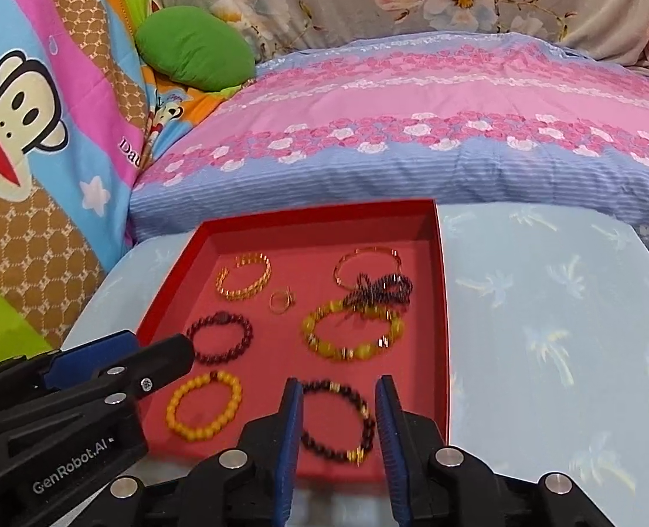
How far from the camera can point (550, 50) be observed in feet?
2.50

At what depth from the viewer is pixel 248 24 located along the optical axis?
3.091 feet

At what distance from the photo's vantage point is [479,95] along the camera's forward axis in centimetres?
54.8

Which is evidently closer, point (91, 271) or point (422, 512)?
point (422, 512)

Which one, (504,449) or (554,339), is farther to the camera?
(554,339)

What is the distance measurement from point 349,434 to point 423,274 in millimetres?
156

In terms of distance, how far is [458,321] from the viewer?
0.877ft

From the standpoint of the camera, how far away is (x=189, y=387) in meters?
0.27

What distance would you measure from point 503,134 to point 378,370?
1.194 feet

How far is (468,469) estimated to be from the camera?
0.07 metres

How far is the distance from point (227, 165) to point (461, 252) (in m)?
0.35

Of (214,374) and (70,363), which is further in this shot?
(214,374)

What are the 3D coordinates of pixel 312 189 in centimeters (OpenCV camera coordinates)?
(-1.6, -9.4, 45.1)

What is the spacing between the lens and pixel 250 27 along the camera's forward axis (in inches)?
37.46

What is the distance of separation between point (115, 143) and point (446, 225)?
20.88 inches

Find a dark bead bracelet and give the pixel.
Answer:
(337,422)

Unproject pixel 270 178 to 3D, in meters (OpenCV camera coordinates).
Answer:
(-0.069, -0.110, 0.457)

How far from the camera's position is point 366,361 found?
261mm

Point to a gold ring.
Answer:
[281, 301]

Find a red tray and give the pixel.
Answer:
(438, 316)

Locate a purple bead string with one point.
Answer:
(379, 288)
